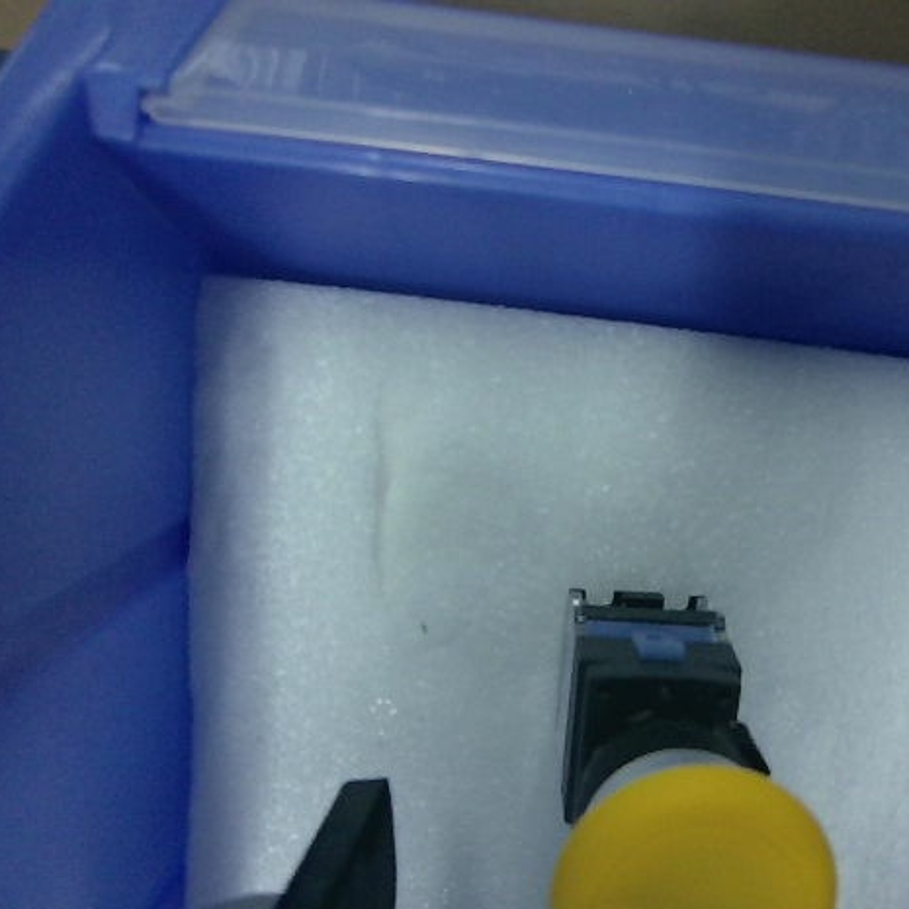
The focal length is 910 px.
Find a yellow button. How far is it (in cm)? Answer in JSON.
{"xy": [694, 851], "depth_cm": 11.5}
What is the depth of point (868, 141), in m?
0.147
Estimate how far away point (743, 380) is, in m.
0.182
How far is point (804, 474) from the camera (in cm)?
18.5
